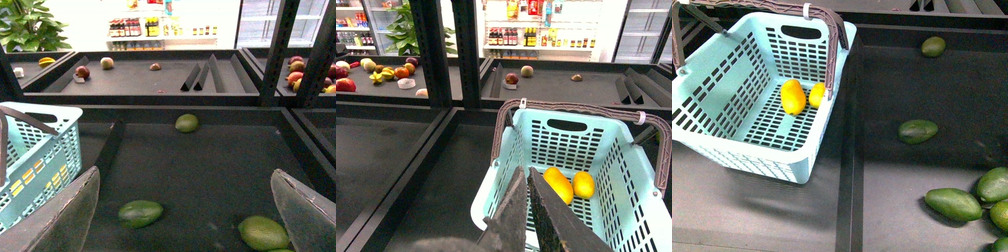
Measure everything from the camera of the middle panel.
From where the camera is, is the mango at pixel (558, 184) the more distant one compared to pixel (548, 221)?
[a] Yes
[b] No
a

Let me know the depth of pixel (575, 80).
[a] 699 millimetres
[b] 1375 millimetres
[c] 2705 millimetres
b

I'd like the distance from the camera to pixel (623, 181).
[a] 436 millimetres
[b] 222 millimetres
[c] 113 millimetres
a

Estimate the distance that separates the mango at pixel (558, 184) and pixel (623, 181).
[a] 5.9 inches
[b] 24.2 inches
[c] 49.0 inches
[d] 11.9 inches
a

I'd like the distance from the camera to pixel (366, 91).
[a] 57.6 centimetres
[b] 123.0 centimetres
b

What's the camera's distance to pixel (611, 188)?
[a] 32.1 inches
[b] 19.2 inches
b

